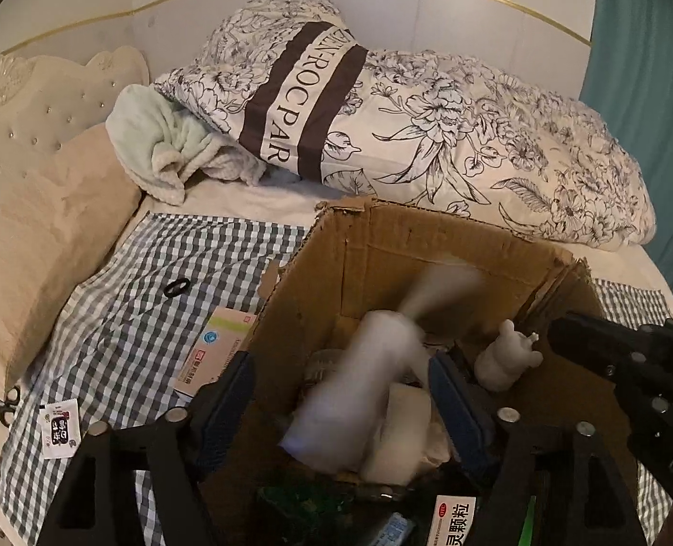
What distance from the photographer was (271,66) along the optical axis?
368 millimetres

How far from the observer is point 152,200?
477 mm

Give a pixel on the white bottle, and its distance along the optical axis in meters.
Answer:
[352, 392], 0.186 meters

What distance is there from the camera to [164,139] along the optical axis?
0.44 metres

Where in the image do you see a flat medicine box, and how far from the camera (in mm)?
(214, 349), 262 mm

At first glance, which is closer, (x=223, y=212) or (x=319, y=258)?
(x=319, y=258)

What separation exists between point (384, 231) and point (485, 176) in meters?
0.28

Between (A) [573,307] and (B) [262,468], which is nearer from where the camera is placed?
(B) [262,468]

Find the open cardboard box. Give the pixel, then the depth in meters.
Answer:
(448, 226), 0.213 meters

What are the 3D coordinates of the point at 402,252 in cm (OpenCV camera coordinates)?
(5.5, -1.7, 24.1)

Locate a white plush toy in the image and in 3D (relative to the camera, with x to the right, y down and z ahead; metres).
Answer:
[507, 359], at (0.155, 0.077, 0.225)

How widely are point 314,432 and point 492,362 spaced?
0.575 feet

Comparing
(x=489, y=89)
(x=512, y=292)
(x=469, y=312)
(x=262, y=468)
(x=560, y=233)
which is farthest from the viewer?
(x=489, y=89)

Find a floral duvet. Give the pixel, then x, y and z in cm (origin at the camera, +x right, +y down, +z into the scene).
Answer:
(448,121), at (17.2, -23.7, 39.0)

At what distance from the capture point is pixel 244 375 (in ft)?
0.32

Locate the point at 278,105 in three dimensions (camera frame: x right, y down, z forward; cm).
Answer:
(-8.3, -24.0, 36.6)

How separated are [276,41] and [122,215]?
39.9 cm

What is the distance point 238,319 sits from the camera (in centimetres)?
29.5

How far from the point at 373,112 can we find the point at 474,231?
0.864 feet

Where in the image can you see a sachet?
(59, 426)

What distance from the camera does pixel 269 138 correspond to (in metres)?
0.39

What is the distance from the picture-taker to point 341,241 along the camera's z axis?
0.788ft

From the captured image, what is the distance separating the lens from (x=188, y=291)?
1.064ft
